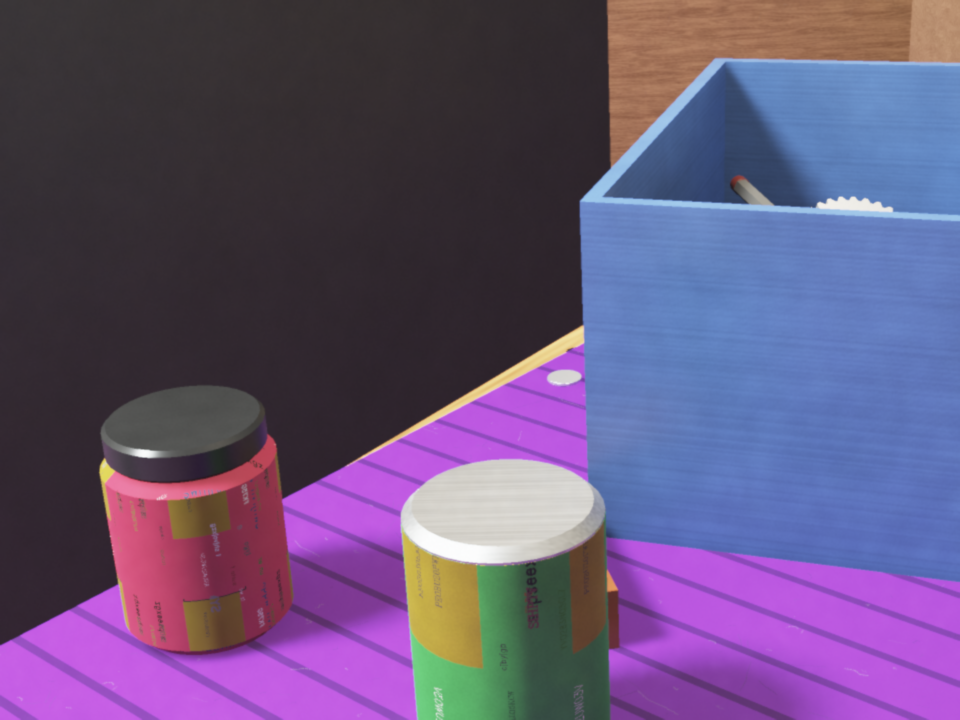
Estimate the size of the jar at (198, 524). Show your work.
Real size ≈ 11.8 cm
Edges: (176, 388), (219, 652)
Apparent size = √((219 − 176)² + (652 − 388)²) = 267 px
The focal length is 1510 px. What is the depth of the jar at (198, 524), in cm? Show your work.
Distance = focal length × real size ÷ apparent size = 1510 × 11.8 ÷ 267 = 66.7 cm
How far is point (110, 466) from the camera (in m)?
0.639
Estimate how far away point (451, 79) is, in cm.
124.4
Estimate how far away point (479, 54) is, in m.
1.268
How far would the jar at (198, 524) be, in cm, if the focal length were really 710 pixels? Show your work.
Distance = focal length × real size ÷ apparent size = 710 × 11.8 ÷ 267 = 31.4 cm
